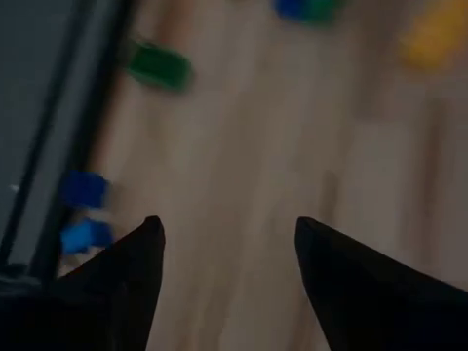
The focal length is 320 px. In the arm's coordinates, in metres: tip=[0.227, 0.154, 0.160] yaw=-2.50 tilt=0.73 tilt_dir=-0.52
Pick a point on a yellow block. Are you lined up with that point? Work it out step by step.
Yellow block: pixel (437, 38)
Spot straight below the gripper: (290, 259)
Gap right in the picture ≈ 0.124 m
Gap up in the picture ≈ 0.158 m
Picture right, in the arm's axes = (cos(yaw), sin(yaw)) = (cos(-2.50), sin(-2.50)) = (-0.801, -0.598)
Picture up, in the arm's axes = (-sin(yaw), cos(yaw)) = (0.598, -0.801)
Move = gap right × picture right + gap up × picture up = 0.124 × (-0.801, -0.598) + 0.158 × (0.598, -0.801) = (-0.005, -0.201) m
New position = tip + move = (0.227, 0.154) + (-0.005, -0.201) = (0.222, -0.047) m
Length of the move = √((-0.005)² + (-0.201)²) = 0.201 m
Lined up (within 0.02 m)? 0.201 ≥ 0.02, so no
